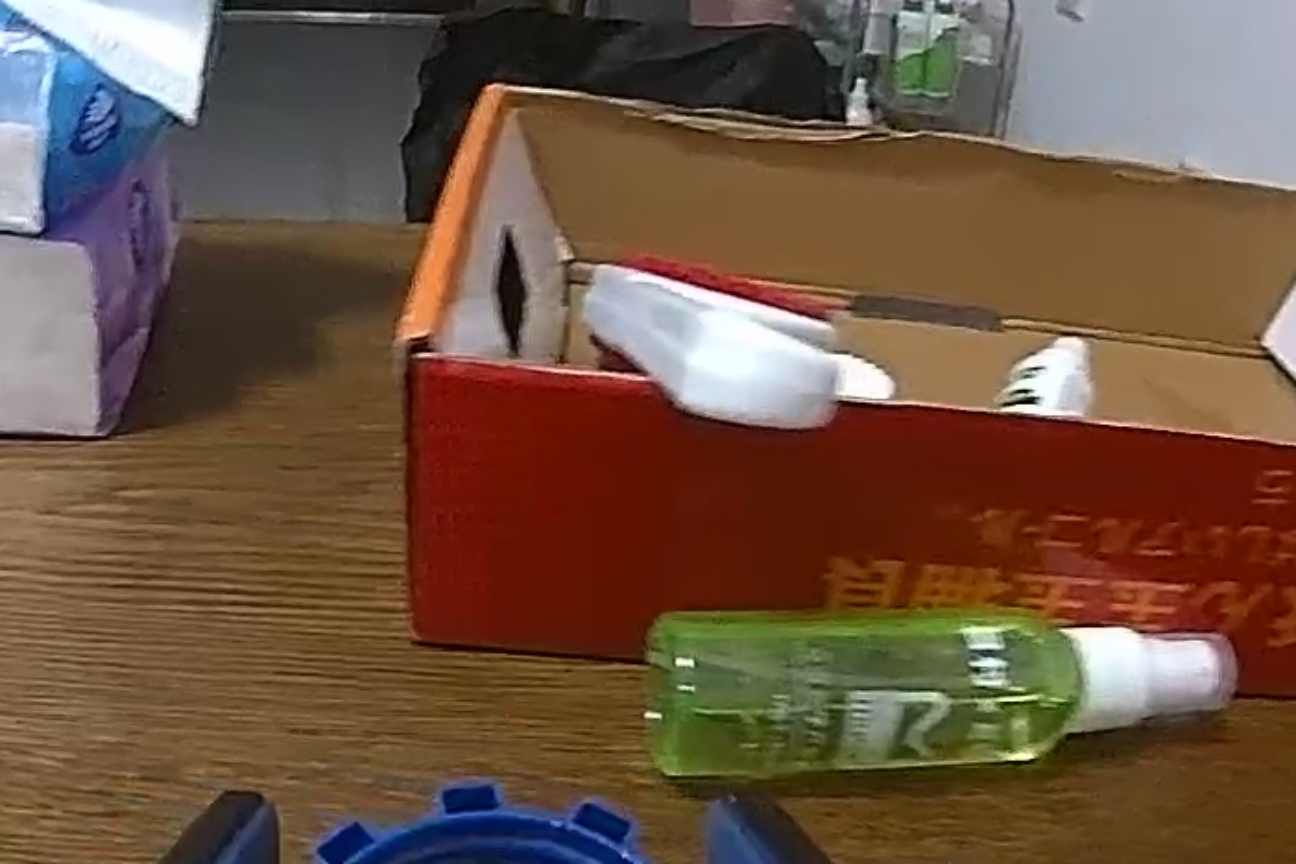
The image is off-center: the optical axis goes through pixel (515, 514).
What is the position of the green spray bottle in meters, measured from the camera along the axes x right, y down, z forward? (0.072, 0.040, 0.255)
